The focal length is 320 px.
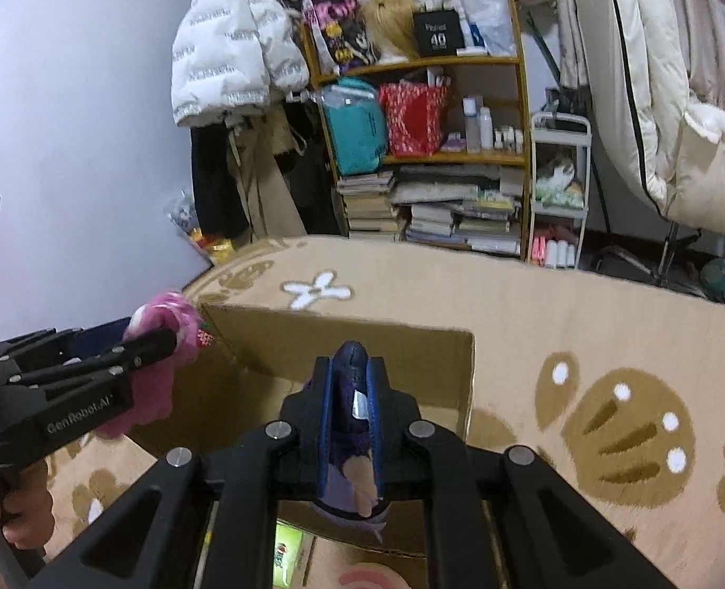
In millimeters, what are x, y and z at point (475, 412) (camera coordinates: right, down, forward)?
(107, 111, 279)

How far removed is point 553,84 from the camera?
84.9 centimetres

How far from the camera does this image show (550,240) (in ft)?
3.363

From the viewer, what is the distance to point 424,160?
39.20 inches

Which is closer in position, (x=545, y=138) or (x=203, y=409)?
(x=203, y=409)

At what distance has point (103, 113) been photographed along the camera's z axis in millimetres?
768

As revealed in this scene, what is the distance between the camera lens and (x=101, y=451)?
27.3cm

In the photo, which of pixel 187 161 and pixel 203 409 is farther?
pixel 187 161

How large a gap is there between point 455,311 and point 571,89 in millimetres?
994

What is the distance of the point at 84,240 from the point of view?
2.780 ft

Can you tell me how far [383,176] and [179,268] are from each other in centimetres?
92.8

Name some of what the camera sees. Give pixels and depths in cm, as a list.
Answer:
- purple plush toy (353,440): 10.8 cm
- pink bear (155,392): 17.0 cm

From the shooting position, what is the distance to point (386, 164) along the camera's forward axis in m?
1.078

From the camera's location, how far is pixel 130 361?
0.458 ft

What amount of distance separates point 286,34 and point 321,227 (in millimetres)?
774

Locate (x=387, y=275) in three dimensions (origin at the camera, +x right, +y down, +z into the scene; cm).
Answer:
(3.7, -2.8, 47.9)

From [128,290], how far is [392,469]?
135.3 cm

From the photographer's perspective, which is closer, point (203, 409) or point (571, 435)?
point (571, 435)
